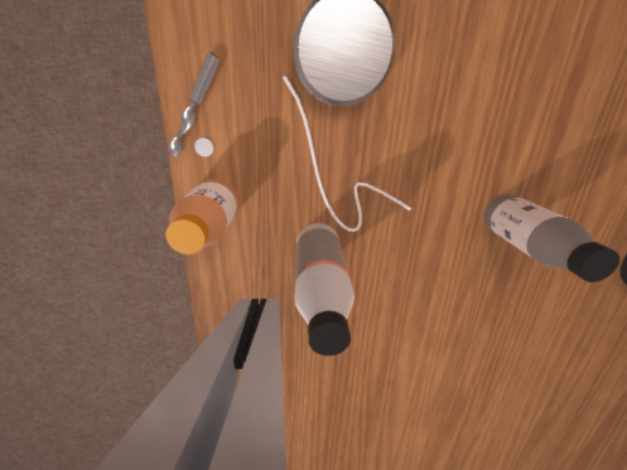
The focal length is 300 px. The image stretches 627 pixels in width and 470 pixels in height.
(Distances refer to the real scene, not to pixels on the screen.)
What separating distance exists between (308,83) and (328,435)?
0.521 meters

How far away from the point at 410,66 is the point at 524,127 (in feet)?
0.452

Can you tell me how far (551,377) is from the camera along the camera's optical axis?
46.4 cm

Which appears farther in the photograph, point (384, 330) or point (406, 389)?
point (406, 389)

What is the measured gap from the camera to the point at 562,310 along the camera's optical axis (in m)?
0.412

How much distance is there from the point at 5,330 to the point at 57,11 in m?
1.338

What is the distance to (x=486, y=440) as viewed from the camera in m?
0.521

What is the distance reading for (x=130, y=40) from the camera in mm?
938

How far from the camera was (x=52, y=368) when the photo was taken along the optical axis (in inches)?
57.27

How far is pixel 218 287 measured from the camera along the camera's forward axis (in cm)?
37.6

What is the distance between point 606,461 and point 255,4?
0.910 meters

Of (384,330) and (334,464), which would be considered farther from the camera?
(334,464)

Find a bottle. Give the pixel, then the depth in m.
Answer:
(323, 289), 0.235 m

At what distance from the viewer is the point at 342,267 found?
266 mm

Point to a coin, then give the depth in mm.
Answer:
(205,146), 306 mm

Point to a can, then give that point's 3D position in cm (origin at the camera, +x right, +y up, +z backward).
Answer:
(345, 47), at (2.6, 15.3, -24.8)

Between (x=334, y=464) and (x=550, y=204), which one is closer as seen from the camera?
(x=550, y=204)

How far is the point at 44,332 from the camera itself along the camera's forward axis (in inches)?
53.81

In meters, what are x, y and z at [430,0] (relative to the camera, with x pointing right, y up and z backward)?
(0.103, 0.206, -0.266)

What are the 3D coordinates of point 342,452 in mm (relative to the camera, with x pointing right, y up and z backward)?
(50, -376, -519)
